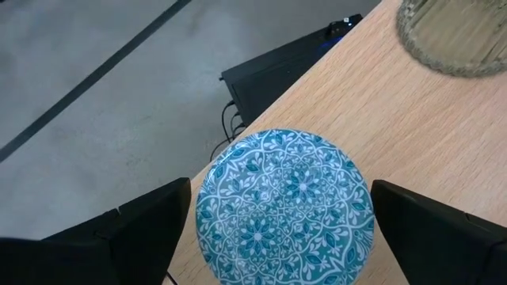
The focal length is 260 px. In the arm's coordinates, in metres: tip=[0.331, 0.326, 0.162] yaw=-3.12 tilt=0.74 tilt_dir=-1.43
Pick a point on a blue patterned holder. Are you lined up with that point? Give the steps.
Blue patterned holder: pixel (286, 207)
Spot straight below the gripper: (279, 190)
Offset right in the picture ≈ 0.003 m
Offset up in the picture ≈ -0.011 m
Picture right, in the arm's axes = (cos(yaw), sin(yaw)) = (cos(-3.12), sin(-3.12)) = (-1.000, -0.022)
Picture up, in the arm's axes = (-sin(yaw), cos(yaw)) = (0.022, -1.000)
Move = offset right * picture right + offset up * picture up = 0.003 * (-1.000, -0.022) + (-0.011) * (0.022, -1.000) = (-0.003, 0.011) m
Target = tip + move = (0.331, 0.326) + (-0.003, 0.011) = (0.328, 0.337) m
Distance to move = sqrt((-0.003)^2 + 0.011^2) = 0.011 m
Lined up (within 0.02 m)? 0.011 < 0.02, so yes
